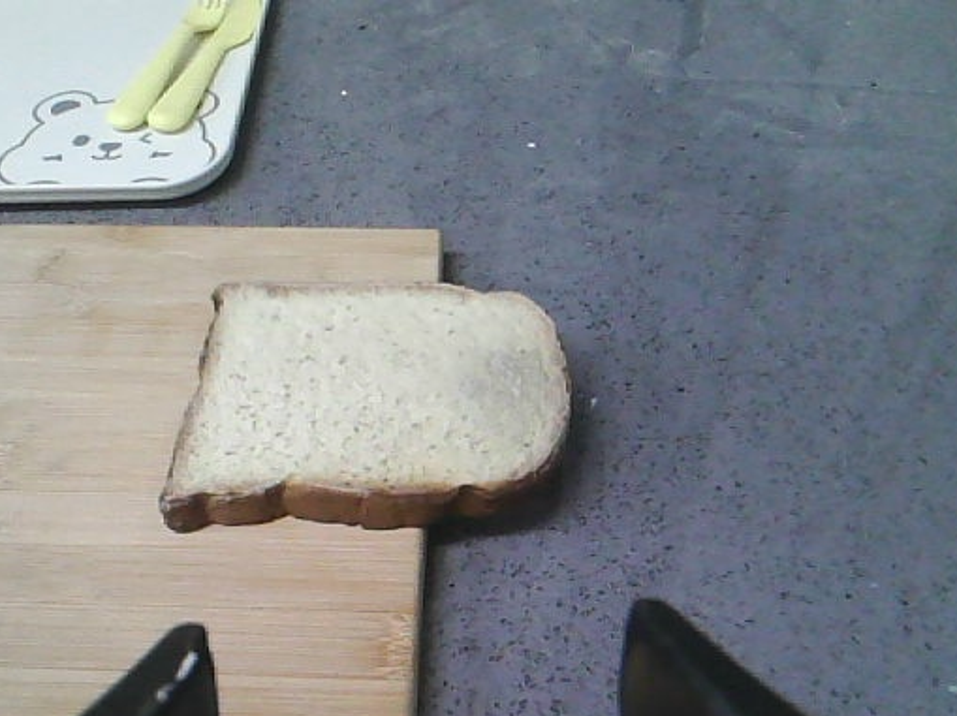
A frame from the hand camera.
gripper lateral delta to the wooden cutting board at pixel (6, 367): Left: 0.166 m.
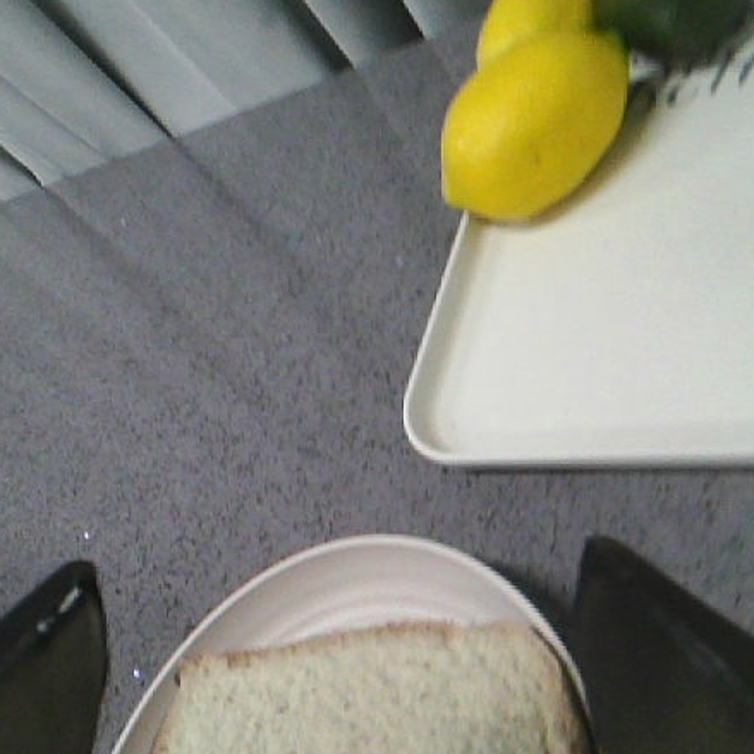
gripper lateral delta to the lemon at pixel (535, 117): Right: 0.080 m.
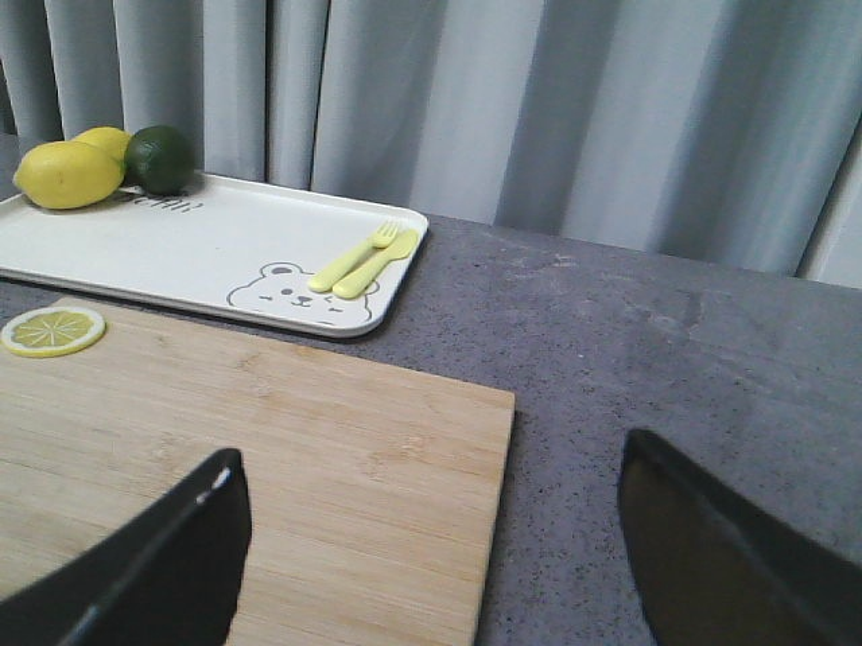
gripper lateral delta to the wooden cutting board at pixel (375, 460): Left: 0.033 m.
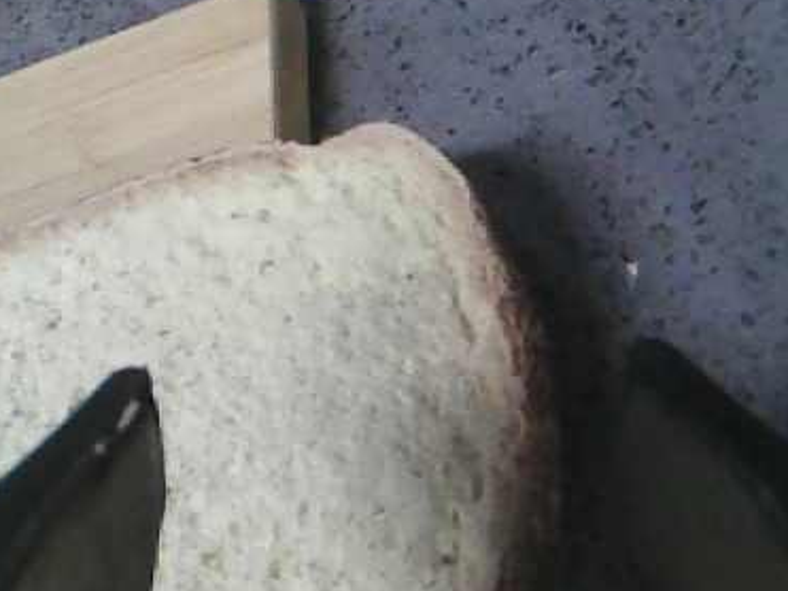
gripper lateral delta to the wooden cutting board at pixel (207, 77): Left: 0.043 m.
